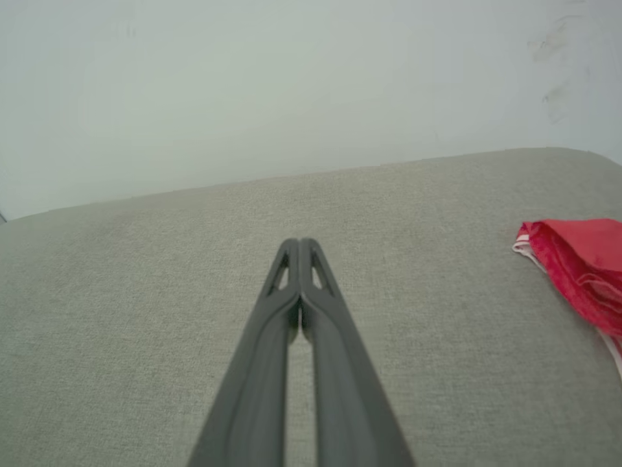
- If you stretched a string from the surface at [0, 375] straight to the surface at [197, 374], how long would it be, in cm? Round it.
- About 20 cm
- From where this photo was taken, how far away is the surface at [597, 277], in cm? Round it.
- About 21 cm
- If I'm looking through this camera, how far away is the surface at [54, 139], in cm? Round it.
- About 72 cm
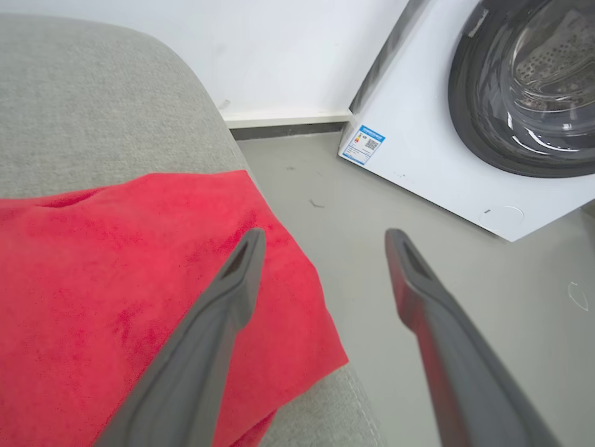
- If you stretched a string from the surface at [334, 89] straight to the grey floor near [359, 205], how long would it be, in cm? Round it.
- About 30 cm
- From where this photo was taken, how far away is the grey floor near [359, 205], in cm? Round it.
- About 71 cm
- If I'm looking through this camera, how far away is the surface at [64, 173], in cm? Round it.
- About 19 cm
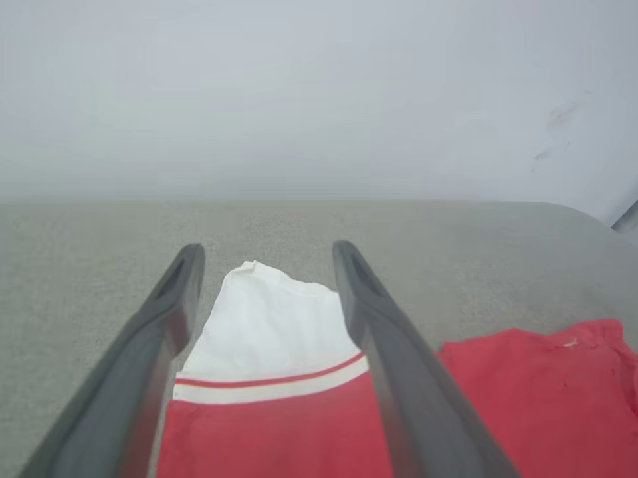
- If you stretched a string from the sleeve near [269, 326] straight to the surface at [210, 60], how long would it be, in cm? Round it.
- About 39 cm
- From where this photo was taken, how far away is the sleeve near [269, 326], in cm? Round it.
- About 27 cm
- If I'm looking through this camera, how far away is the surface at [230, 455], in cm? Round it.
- About 20 cm
